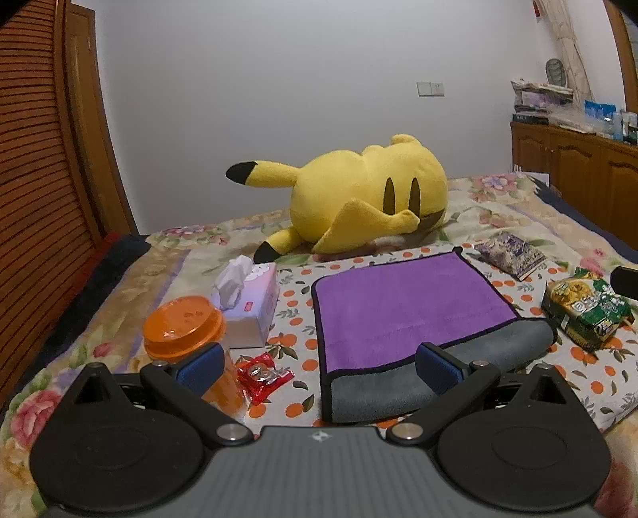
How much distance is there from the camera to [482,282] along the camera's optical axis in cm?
44.5

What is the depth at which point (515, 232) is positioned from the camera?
0.618 m

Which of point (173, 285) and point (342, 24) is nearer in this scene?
point (173, 285)

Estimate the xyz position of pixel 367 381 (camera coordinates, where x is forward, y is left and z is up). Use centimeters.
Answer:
(30.5, -5.0, -11.4)

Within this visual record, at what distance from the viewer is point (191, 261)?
2.394 ft

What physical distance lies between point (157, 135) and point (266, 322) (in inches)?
64.75

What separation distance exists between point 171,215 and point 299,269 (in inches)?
58.42

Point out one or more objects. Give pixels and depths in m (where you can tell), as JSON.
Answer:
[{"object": "orange jar", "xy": [187, 334], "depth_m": 0.223}, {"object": "grey underside", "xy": [398, 382], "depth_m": 0.300}, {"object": "red wrapper", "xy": [262, 377], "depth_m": 0.334}, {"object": "yellow plush toy", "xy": [370, 199]}, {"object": "purple packet", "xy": [510, 255], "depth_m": 0.462}, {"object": "green snack pack", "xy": [586, 311]}]

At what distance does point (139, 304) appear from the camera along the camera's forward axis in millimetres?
543

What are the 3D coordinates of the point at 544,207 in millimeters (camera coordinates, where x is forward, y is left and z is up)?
(742, -721, 220)

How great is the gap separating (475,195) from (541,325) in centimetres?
72.4

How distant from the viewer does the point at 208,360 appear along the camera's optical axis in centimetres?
12.2

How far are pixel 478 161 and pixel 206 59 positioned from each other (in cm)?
178.4

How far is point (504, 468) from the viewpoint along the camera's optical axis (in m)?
0.041

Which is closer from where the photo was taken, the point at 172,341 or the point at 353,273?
the point at 172,341

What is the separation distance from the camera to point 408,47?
1.290 meters

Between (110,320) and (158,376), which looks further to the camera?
(110,320)

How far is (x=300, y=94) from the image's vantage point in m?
1.423
